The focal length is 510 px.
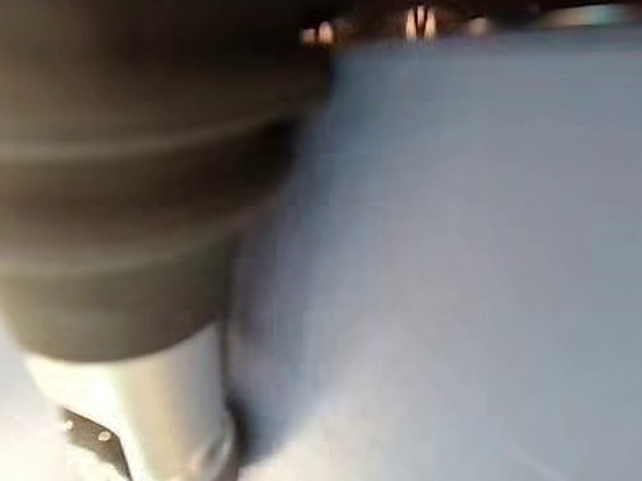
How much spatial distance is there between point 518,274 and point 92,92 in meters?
0.054

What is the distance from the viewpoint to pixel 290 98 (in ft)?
0.235

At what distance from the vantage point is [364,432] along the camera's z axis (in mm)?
80

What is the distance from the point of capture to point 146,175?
0.065 meters

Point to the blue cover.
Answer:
(595,350)

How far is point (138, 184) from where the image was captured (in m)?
0.065

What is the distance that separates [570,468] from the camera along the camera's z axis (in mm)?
70

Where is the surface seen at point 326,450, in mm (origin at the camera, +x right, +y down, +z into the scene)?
(1, 36, 85)

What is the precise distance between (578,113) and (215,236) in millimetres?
48

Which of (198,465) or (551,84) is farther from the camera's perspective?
(198,465)

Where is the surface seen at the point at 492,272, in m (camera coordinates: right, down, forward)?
(0.023, 0.004, 0.067)

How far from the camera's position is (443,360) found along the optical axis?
7.2cm

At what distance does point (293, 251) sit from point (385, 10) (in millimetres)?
42

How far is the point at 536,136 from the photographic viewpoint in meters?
0.064

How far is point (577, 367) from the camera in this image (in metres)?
0.064

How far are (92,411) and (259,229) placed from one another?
0.041 metres

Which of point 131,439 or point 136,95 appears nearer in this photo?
point 136,95
